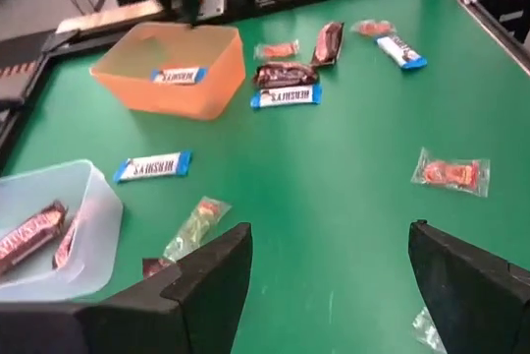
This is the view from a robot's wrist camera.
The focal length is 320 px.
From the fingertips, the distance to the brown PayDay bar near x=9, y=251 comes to 38.6 cm.
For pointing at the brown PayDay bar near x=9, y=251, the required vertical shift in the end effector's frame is down.
